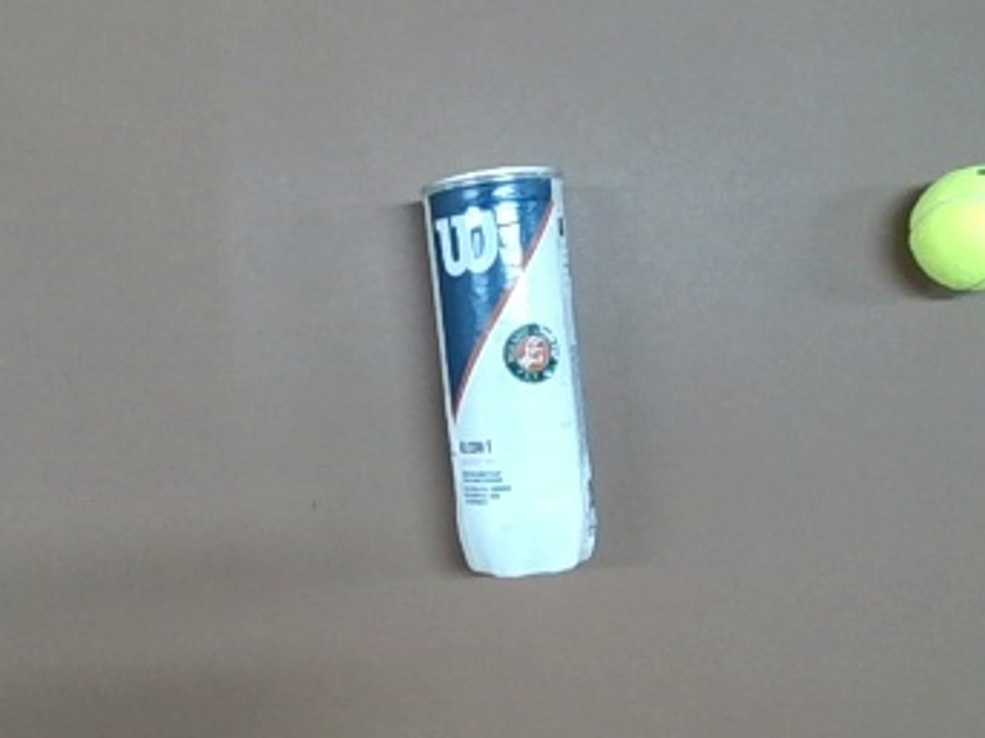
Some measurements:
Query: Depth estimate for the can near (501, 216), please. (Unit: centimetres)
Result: 56.3 cm.
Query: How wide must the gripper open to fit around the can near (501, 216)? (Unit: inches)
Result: 2.8 in.
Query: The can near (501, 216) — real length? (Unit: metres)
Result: 0.207 m.
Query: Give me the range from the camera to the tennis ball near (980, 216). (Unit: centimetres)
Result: 57.7 cm.
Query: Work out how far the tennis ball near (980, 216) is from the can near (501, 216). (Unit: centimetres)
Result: 25.3 cm.
